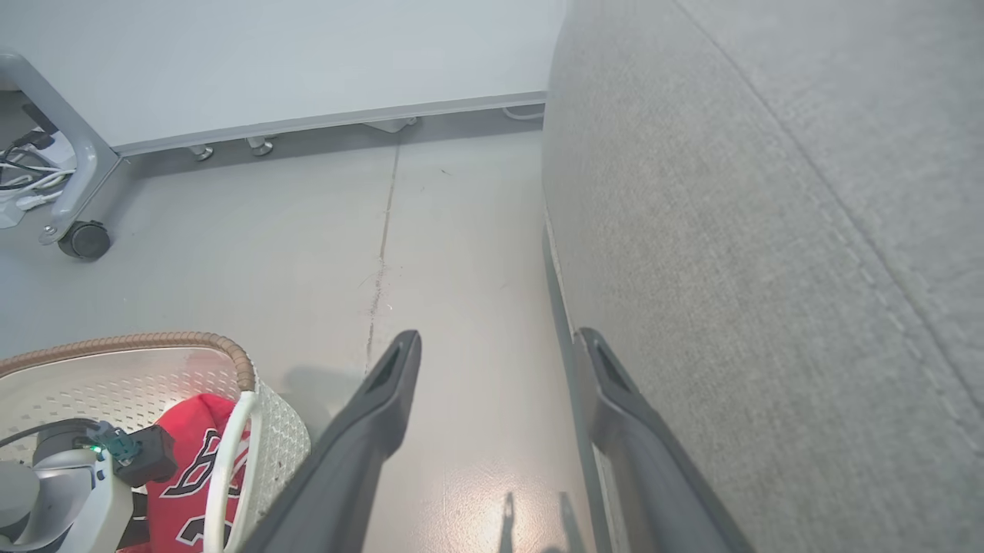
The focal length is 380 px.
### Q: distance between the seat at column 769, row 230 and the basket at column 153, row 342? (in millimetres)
403

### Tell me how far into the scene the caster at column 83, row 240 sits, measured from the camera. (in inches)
21.2

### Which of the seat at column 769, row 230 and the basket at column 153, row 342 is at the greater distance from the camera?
basket

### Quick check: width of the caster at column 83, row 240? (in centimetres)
6.0

